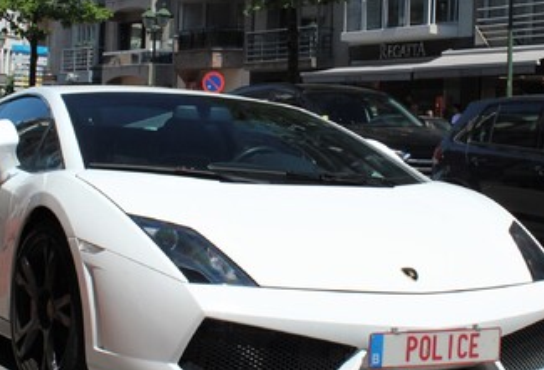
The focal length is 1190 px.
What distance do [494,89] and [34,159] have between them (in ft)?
92.1

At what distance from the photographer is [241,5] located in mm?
46649

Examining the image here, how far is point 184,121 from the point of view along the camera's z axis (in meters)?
5.60

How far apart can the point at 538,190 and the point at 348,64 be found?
2851cm

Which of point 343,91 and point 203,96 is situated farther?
point 343,91

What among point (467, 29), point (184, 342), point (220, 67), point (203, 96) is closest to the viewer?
point (184, 342)

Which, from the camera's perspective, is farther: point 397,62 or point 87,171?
point 397,62

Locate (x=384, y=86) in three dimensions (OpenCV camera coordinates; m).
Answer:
(3.53, -3.10, 37.30)

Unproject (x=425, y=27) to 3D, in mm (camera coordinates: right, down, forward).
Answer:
(4443, -4534, 34119)

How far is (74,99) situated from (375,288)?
2075 mm

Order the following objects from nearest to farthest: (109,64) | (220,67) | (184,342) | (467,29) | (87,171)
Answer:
(184,342) < (87,171) < (467,29) < (220,67) < (109,64)

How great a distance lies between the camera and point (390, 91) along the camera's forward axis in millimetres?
36814

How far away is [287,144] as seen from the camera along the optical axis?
5596 millimetres

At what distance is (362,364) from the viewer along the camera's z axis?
13.6ft

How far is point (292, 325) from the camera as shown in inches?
160

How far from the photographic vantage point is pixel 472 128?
12.1 meters

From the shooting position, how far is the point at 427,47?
35115 mm

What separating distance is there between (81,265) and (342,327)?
105 centimetres

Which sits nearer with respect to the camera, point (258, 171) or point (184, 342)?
point (184, 342)

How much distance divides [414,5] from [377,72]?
240 cm

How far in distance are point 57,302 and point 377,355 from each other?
1.35 meters

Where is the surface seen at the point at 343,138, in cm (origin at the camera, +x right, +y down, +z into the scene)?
(36, -23, 591)

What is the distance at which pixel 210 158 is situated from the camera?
530cm
